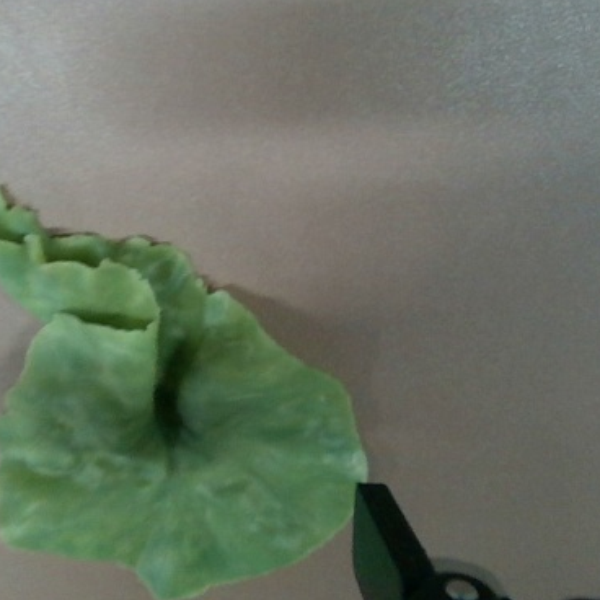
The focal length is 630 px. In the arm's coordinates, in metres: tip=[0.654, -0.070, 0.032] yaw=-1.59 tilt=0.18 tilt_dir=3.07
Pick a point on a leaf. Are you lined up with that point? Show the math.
Leaf: pixel (172, 439)
Spot straight below the gripper: (175, 458)
Gap right in the image ≈ -0.001 m
Gap up in the image ≈ 0.006 m
Image right, in the arm's axes = (cos(yaw), sin(yaw)) = (cos(-1.59), sin(-1.59)) = (-0.019, -1.000)
Image up, in the arm's axes = (-sin(yaw), cos(yaw)) = (1.000, -0.019)
Move = gap right · image right + gap up · image up = -0.001 · (-0.019, -1.000) + 0.006 · (1.000, -0.019) = (0.006, 0.001) m
Target = tip + move = (0.654, -0.070) + (0.006, 0.001) = (0.660, -0.069) m
Length of the move = √(0.006² + 0.001²) = 0.006 m
Lined up (within 0.02 m)? 0.006 < 0.02, so yes
